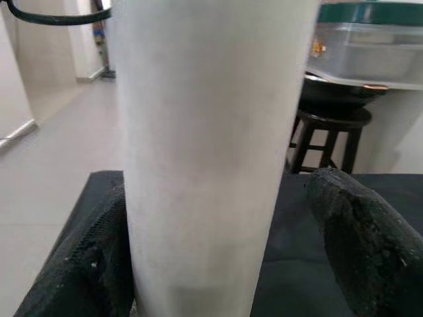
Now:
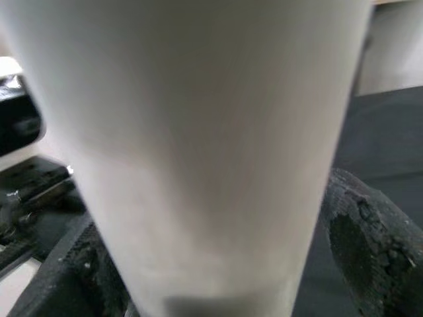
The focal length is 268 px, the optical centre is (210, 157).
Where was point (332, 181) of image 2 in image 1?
on the gripper
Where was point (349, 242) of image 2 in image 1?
on the gripper
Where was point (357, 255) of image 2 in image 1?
on the gripper
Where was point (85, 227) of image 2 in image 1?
on the gripper
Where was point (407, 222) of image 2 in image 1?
on the gripper
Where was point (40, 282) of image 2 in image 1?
on the gripper
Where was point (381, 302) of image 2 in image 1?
on the gripper
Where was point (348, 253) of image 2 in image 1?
on the gripper
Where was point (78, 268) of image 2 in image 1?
on the gripper
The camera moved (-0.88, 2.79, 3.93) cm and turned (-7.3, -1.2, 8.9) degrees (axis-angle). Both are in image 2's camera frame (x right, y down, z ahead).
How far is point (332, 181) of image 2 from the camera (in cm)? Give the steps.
In image 1: it moves with the camera, so can't triangulate
Estimated depth ≈ 7.7 cm
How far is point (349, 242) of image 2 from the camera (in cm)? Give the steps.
In image 1: it moves with the camera, so can't triangulate
Estimated depth ≈ 7.1 cm
